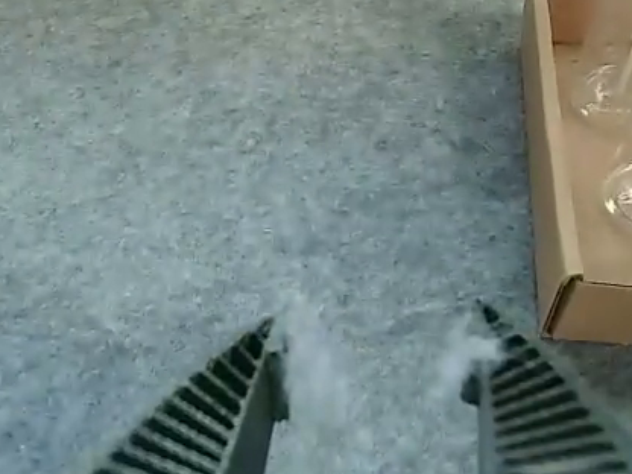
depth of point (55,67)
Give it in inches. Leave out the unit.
13.0
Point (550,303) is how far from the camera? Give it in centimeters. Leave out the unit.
21.9
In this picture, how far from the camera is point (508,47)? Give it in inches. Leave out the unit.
12.5
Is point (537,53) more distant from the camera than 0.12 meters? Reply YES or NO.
YES
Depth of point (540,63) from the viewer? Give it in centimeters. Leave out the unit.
25.4
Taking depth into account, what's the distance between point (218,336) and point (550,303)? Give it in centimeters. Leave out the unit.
11.2
